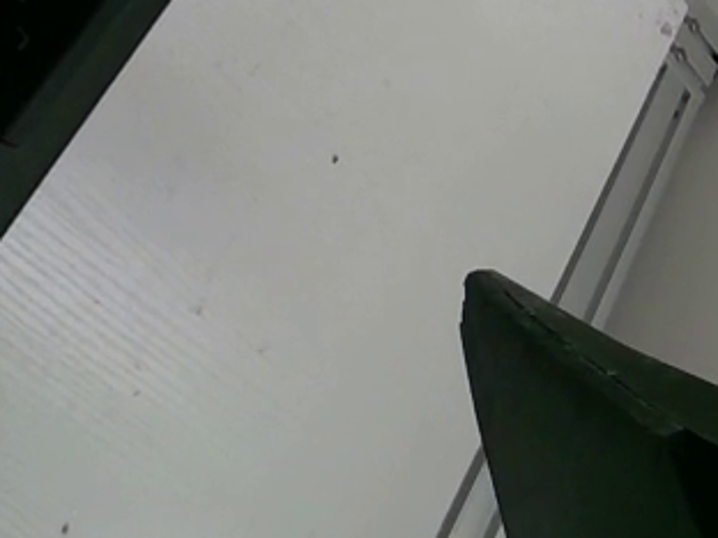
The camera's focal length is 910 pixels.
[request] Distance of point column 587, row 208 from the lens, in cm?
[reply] roughly 56.6 centimetres
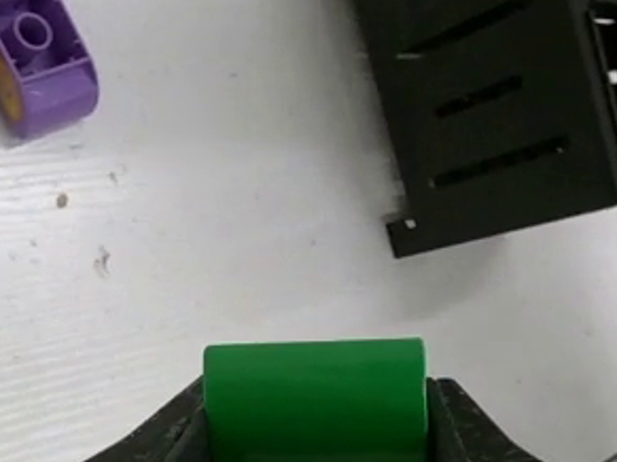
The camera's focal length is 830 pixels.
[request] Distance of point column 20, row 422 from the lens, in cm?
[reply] roughly 29.1 centimetres
